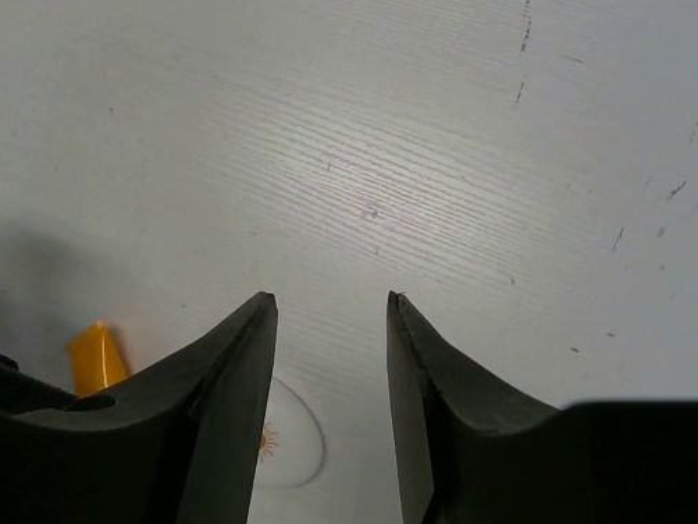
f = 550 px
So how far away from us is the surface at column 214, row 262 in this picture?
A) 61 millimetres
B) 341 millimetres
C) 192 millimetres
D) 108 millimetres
B) 341 millimetres
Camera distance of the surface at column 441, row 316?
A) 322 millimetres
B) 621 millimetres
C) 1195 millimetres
A) 322 millimetres
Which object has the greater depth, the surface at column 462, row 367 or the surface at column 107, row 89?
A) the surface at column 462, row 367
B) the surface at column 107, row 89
B) the surface at column 107, row 89
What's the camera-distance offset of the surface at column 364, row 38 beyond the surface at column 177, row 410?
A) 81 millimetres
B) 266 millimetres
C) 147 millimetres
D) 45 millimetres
B) 266 millimetres
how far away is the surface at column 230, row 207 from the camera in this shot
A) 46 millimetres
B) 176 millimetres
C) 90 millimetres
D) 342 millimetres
D) 342 millimetres
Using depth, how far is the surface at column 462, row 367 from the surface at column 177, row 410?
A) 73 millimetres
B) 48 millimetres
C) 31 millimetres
B) 48 millimetres
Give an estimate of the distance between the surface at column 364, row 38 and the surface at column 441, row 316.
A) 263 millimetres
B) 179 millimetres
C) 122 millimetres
B) 179 millimetres
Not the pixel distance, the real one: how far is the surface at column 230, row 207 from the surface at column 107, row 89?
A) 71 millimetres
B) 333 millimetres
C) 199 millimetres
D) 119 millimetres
D) 119 millimetres
